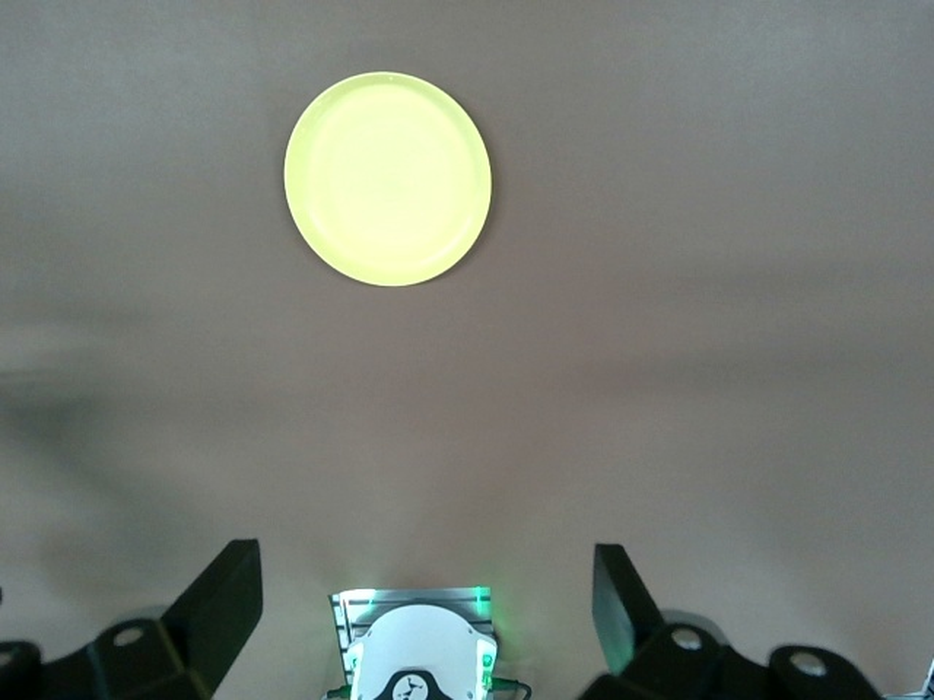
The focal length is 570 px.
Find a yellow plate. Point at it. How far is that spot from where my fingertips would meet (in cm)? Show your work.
Where the fingertips would meet: pixel (433, 557), depth ≈ 16.4 cm
Yellow plate: pixel (387, 161), depth ≈ 51.1 cm
Ahead = object depth − fingertip depth = 51.1 − 16.4 = 34.7 cm
Right of the fingertips ≈ -6.5 cm
Down from the fingertips ≈ -23.3 cm
Total distance = √(ahead² + right² + down²) = √(34.7² + (-6.5)² + (-23.3)²) = 42.3 cm
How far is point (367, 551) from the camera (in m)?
0.665
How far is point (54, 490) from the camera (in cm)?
63.5
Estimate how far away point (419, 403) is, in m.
0.598
